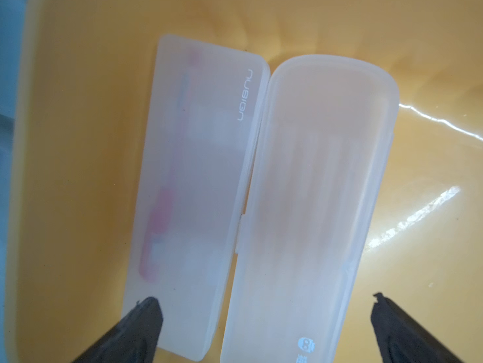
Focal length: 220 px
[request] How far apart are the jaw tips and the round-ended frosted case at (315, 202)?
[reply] 0.063 m, roughly.
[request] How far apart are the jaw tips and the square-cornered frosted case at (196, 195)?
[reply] 0.083 m, roughly.
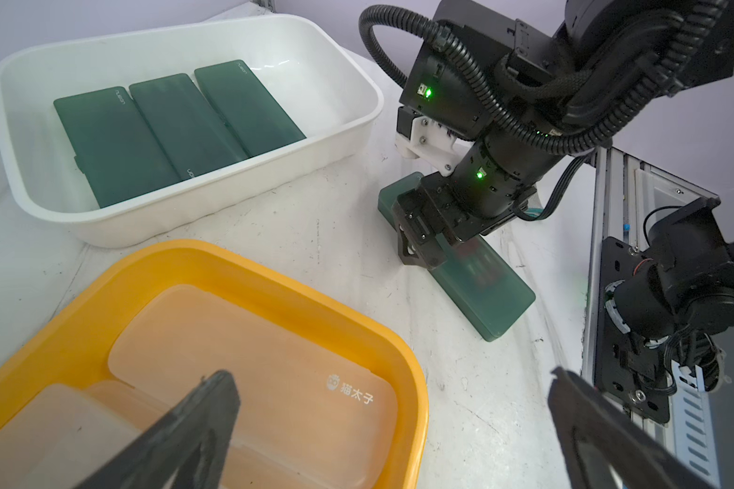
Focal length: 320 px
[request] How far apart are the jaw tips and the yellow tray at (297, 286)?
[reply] 0.172 m, roughly.
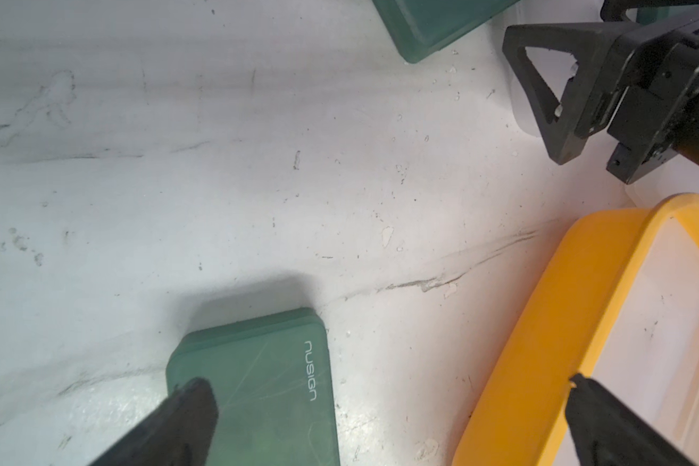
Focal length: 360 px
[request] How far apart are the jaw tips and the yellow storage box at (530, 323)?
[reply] 0.159 m, roughly.
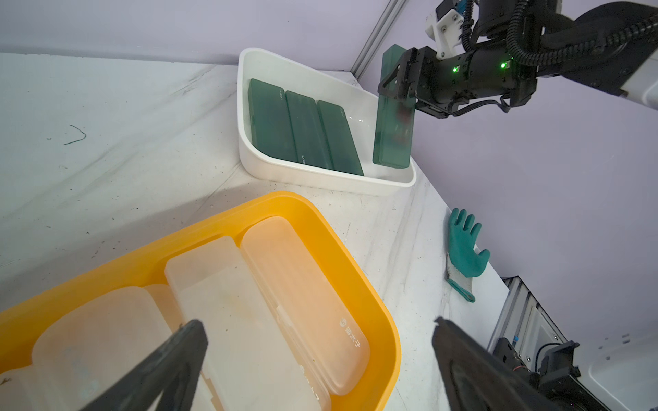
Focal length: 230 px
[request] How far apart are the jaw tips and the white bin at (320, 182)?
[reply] 0.313 m, roughly.
